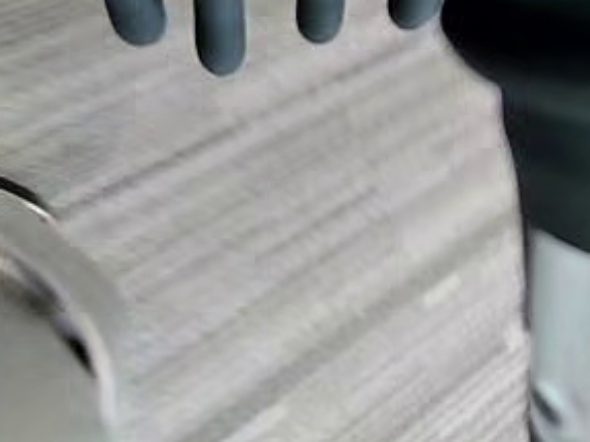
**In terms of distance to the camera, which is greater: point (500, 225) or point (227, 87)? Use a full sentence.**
Comparing point (500, 225) with point (227, 87), the object at greater depth is point (500, 225).

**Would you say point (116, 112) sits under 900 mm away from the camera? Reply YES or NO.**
YES

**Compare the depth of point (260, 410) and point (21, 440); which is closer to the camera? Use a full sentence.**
Measured from the camera, the closer of point (260, 410) and point (21, 440) is point (21, 440).

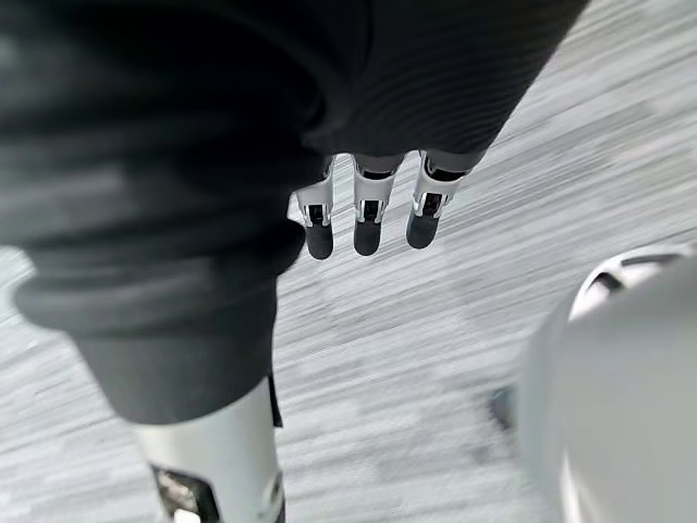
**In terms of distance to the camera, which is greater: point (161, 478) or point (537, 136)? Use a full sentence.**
Comparing point (161, 478) with point (537, 136), the object at greater depth is point (537, 136).

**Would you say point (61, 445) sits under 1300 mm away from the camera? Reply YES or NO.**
YES

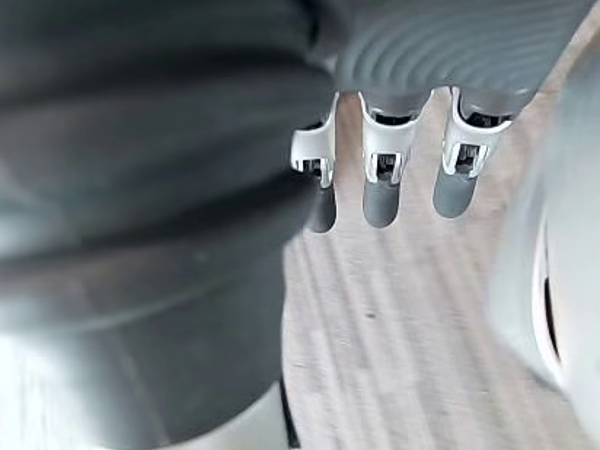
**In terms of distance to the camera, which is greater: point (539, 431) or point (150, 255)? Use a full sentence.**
Comparing point (539, 431) with point (150, 255), the object at greater depth is point (539, 431).

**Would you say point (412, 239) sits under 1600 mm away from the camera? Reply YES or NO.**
YES

